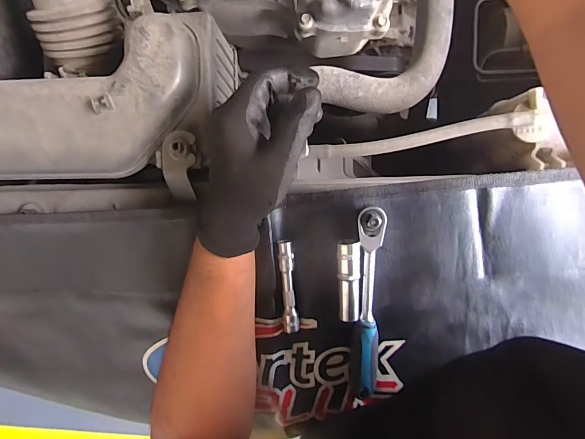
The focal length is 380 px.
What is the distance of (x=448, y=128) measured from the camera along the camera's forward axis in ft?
1.225

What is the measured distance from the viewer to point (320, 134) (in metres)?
1.061

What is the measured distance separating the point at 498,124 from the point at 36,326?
0.527 metres

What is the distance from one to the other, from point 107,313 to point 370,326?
27.8cm

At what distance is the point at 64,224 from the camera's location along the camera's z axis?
1.262 ft

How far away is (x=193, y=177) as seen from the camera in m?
0.365

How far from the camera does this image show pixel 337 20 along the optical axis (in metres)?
0.407

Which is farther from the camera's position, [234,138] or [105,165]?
[105,165]

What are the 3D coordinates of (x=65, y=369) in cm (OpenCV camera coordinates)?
(-26.1, 17.2, 42.7)

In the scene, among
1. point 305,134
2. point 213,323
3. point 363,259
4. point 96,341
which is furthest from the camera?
point 96,341

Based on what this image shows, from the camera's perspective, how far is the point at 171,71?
0.333 meters

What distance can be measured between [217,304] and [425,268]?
0.197 m

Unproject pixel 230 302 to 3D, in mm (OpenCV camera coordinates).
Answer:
(-54, 73, 332)

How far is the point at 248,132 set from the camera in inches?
11.43

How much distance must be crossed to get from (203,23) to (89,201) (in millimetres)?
218

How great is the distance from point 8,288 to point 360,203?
39.4cm

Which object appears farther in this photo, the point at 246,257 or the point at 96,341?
the point at 96,341

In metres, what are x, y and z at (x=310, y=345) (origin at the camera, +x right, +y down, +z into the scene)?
(0.018, 0.131, 0.398)

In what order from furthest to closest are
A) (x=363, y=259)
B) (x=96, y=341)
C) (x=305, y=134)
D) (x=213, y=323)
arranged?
(x=96, y=341)
(x=363, y=259)
(x=213, y=323)
(x=305, y=134)

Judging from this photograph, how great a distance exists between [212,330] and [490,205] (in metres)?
0.271

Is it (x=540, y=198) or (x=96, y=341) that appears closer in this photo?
(x=540, y=198)

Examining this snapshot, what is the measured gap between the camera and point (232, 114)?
0.287 metres

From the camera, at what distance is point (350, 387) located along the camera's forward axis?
0.400 metres
